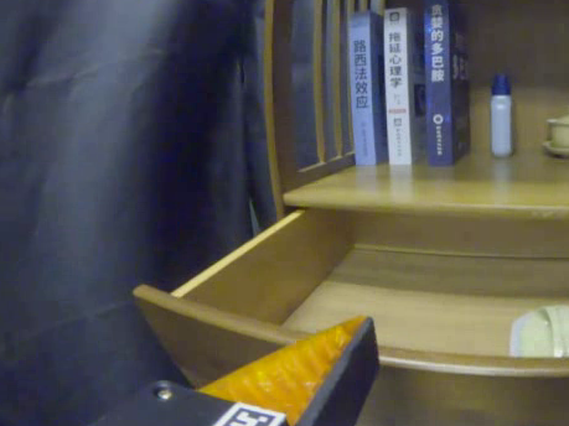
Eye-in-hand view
**Question:** Give the depth of point (269, 110) relative to the camera.
(A) 439 mm
(B) 101 mm
(C) 210 mm
**Answer:** (A) 439 mm

**Question:** Give the depth of point (353, 278) relative to the camera.
(A) 258 mm
(B) 952 mm
(C) 495 mm
(D) 1829 mm
**Answer:** (C) 495 mm

**Question:** Give the depth of the small white bottle at pixel (501, 115) relative to the camera.
(A) 525 mm
(B) 1050 mm
(C) 263 mm
**Answer:** (A) 525 mm

**Question:** Give the depth of point (374, 50) relative to the camera.
(A) 1163 mm
(B) 5514 mm
(C) 2532 mm
(D) 534 mm
**Answer:** (D) 534 mm

**Question:** Give the depth of point (286, 114) relative to the camera.
(A) 309 mm
(B) 141 mm
(C) 208 mm
(D) 458 mm
**Answer:** (D) 458 mm

**Question:** Give the depth of point (477, 284) relative to the camera.
(A) 288 mm
(B) 420 mm
**Answer:** (B) 420 mm

